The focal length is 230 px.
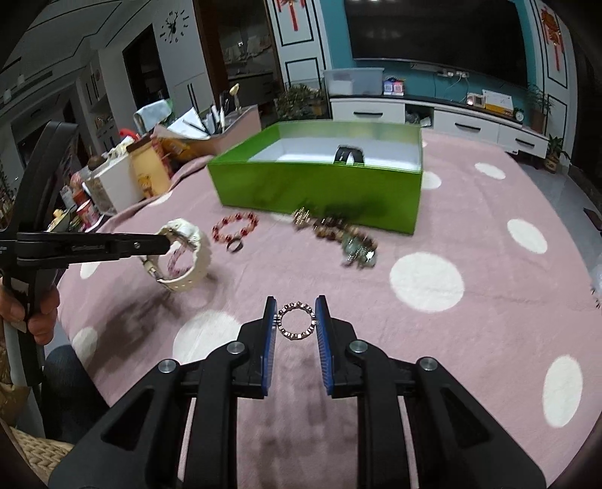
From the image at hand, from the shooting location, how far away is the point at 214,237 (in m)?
0.279

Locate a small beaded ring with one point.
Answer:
[296,321]

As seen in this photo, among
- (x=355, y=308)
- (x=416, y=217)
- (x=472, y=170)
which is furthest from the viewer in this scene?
(x=472, y=170)

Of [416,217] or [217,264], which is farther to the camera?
[217,264]

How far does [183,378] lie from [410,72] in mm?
2284

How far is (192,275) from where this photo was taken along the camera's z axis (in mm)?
182

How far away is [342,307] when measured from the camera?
0.599 ft

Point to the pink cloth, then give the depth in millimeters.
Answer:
[489,233], 208 millimeters

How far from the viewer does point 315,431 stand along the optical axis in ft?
0.367

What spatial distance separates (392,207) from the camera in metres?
0.219

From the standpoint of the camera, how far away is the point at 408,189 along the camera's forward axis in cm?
19.7

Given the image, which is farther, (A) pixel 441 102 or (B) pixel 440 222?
(A) pixel 441 102

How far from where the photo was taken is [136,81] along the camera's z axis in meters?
2.434

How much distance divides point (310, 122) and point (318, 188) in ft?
0.738

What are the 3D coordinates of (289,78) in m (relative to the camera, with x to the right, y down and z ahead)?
(-0.085, -1.610, 1.824)

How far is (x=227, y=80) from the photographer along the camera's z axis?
2.278m

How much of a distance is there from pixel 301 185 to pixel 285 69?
2225 millimetres

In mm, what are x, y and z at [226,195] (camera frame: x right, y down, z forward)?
(-105, -72, 323)

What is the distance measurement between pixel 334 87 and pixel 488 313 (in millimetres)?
1932
